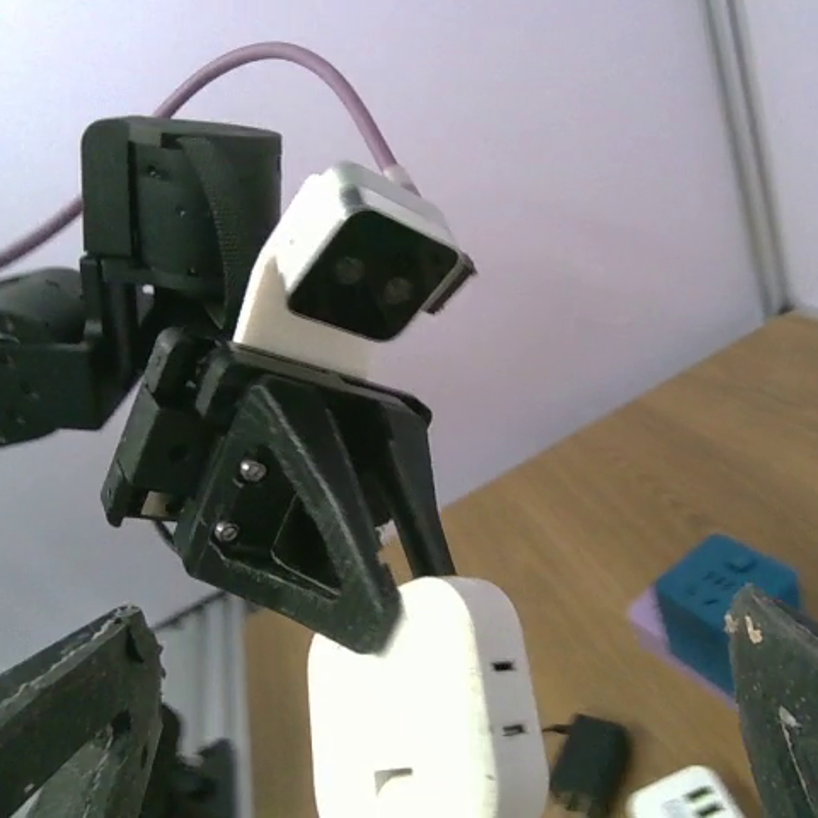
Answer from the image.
Moving straight along its axis, the tool tip reaches the level of the white power strip at x=673, y=793 after 15.3 centimetres.
Moving straight along its axis, the tool tip reaches the level of the white plug block at x=428, y=723 after 2.7 centimetres.
To line the gripper up with the white plug block at x=428, y=723, it should move 0.4 centimetres left and 5.2 centimetres down.
Compared with the jaws, the white power strip at x=673, y=793 is off to the right.
